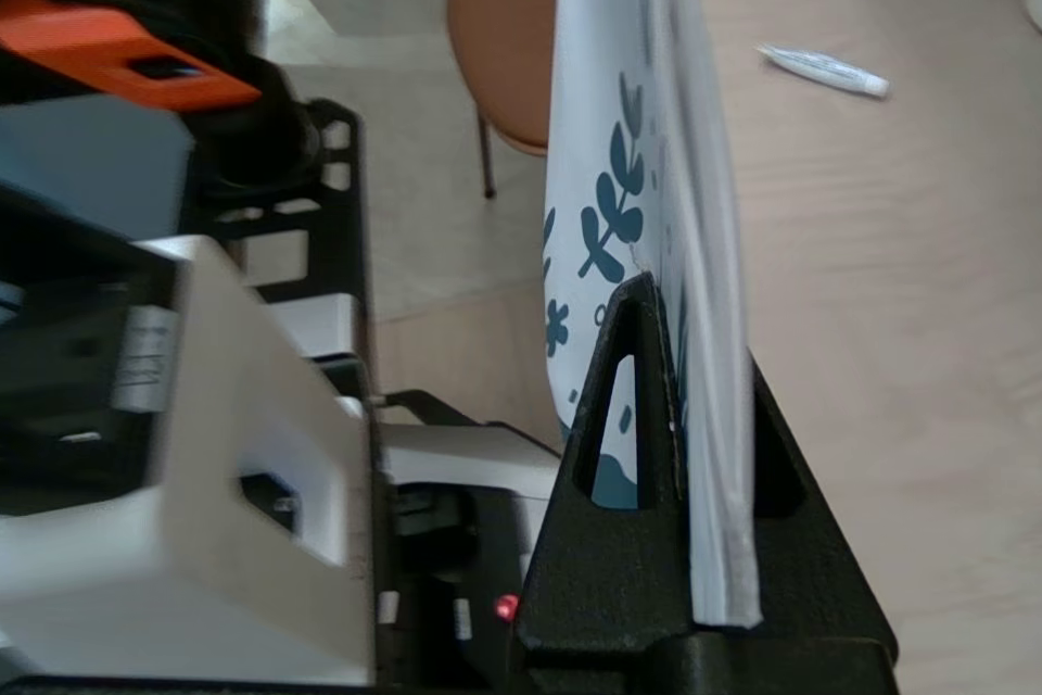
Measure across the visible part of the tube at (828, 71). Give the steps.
Physical size ≈ 8.0 cm
Edges: (757, 49), (888, 90)
Size in pixels = √((888 - 757)² + (90 - 49)²) = 137 px
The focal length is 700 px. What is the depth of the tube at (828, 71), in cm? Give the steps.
Depth = focal length · physical size / size in pixels = 700 · 8.0 / 137 = 40.9 cm
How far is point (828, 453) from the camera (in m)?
0.29
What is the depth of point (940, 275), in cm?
33.6
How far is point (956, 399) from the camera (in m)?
0.30
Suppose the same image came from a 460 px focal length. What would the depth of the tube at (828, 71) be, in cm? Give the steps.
Depth = focal length · physical size / size in pixels = 460 · 8.0 / 137 = 26.9 cm
